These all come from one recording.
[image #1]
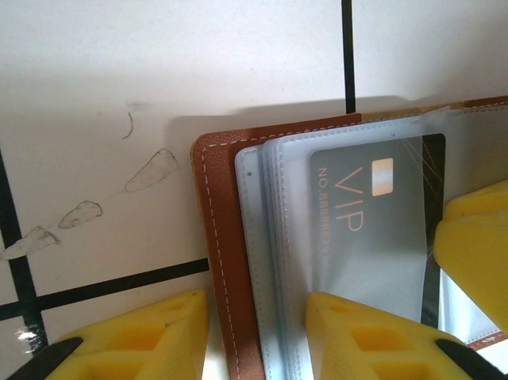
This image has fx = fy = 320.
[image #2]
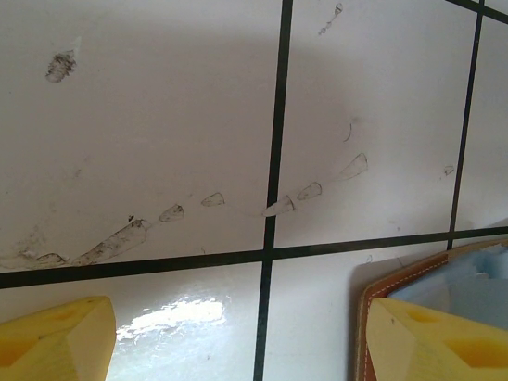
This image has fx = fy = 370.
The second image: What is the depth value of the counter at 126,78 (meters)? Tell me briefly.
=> It's about 0.091 m away.
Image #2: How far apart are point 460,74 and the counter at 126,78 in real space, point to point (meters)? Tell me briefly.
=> It's about 0.140 m.
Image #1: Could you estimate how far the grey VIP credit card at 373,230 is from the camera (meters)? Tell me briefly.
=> It's roughly 0.094 m from the lens.
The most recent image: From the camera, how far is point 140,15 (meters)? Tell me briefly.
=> Depth: 0.091 m.
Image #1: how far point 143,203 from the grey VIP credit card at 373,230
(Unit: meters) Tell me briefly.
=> Straight line: 0.067 m.
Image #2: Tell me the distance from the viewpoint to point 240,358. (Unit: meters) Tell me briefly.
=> 0.123 m or so.
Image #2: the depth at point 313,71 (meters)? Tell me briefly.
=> Looks like 0.120 m.
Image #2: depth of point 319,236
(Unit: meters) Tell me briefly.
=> I'd estimate 0.132 m.
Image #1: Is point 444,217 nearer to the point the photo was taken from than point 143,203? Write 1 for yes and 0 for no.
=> 0
